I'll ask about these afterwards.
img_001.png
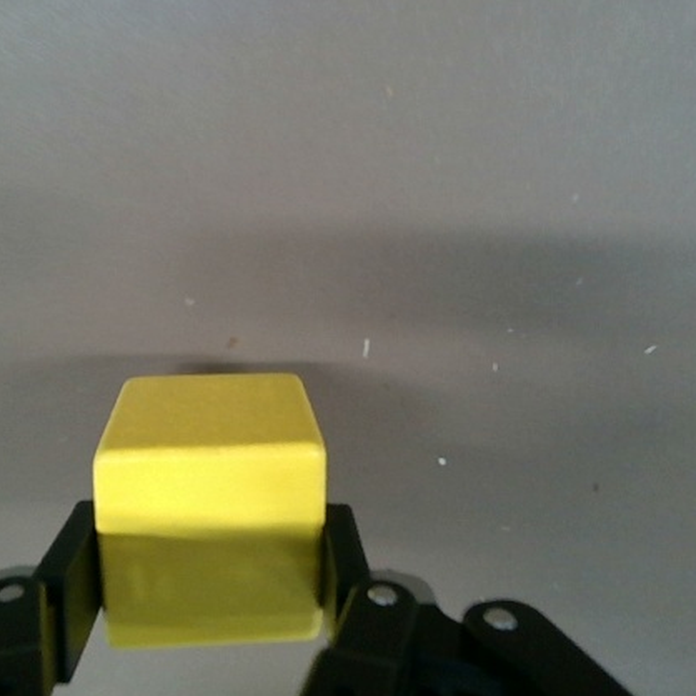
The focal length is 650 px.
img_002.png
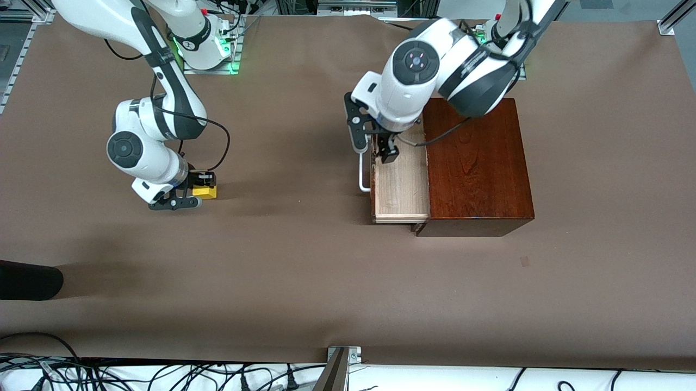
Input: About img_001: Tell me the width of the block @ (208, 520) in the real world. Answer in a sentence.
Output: The true width of the block @ (208, 520) is 50 mm.
